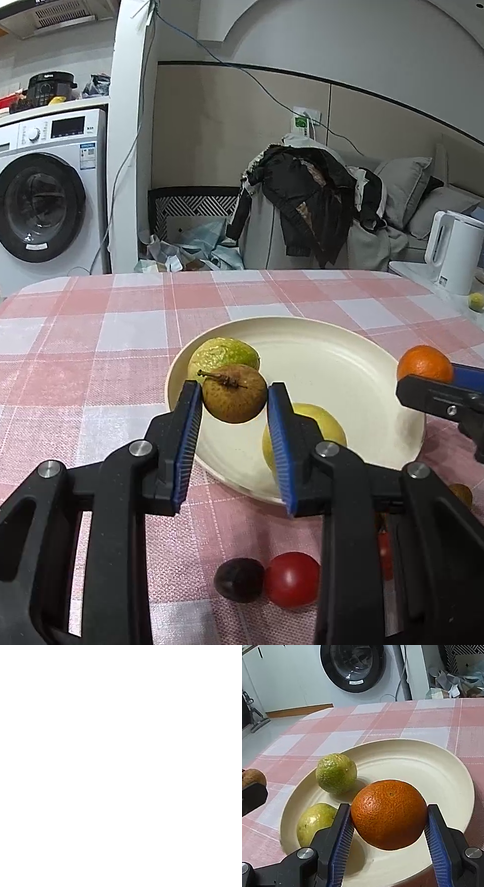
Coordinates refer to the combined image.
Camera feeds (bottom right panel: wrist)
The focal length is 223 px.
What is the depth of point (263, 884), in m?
0.061
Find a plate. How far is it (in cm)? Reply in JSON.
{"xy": [432, 767], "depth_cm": 25.1}
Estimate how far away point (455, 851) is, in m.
0.079
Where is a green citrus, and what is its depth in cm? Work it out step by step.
Location: (337, 773)
Edge pixels: (330, 754), (343, 794)
Apparent span = √((343 − 330)² + (794 − 754)²) = 42 px
Real span ≈ 4.6 cm
Distance = focal length × real span / apparent span = 223 × 4.6 / 42 = 24.4 cm
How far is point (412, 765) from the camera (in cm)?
26.7
